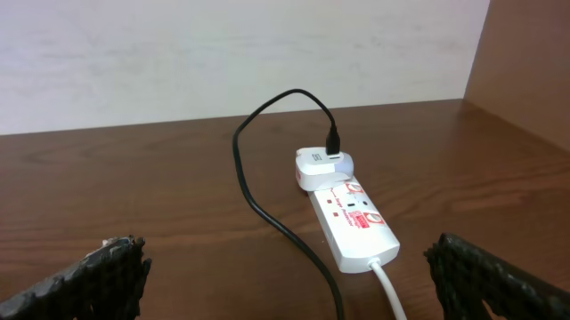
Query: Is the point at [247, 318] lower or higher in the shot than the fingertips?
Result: lower
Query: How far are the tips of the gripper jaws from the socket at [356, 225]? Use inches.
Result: approx. 8.5 inches
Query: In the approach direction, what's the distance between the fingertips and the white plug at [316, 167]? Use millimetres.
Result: approx. 235 millimetres
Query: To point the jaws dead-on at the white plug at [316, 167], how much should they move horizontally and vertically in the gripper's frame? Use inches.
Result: 1.5 inches to the right; 3.2 inches down
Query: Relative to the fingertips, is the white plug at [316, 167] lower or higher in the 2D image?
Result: higher
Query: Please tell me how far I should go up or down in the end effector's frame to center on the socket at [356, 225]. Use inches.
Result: 4.5 inches down
